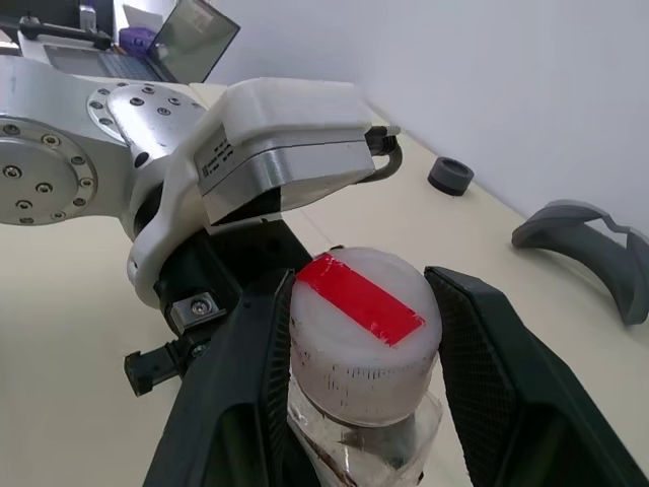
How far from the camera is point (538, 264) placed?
1.768ft

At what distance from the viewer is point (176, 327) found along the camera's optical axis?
0.13m

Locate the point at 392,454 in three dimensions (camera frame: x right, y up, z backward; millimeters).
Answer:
(18, -54, -100)

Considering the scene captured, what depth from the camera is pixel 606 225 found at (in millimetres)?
494

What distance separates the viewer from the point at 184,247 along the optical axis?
0.14 m

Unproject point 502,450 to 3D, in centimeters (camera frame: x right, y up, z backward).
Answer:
(2.9, -3.3, -6.2)

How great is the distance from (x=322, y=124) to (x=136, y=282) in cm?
9.4

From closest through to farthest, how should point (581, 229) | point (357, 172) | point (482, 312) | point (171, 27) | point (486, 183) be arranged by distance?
point (482, 312), point (357, 172), point (581, 229), point (486, 183), point (171, 27)

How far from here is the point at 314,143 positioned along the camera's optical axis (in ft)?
0.33

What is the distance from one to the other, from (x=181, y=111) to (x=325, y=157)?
119mm

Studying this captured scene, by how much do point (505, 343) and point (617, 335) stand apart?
51.7 cm

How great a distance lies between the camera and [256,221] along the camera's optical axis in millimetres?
154

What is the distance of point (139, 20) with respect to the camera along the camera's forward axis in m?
1.09

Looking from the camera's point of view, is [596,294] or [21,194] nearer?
[21,194]

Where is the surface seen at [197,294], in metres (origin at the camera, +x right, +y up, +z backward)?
(-0.042, -0.018, -0.136)

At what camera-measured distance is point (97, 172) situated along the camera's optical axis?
0.560ft

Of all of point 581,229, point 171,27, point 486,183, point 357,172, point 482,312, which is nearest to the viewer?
point 482,312

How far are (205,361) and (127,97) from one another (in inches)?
6.31

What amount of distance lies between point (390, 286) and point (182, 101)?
0.15m

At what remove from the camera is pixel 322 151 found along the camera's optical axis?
3.96 inches

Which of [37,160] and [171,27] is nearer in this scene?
[37,160]

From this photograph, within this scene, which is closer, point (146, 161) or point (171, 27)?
point (146, 161)

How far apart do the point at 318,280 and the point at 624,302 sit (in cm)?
53.3
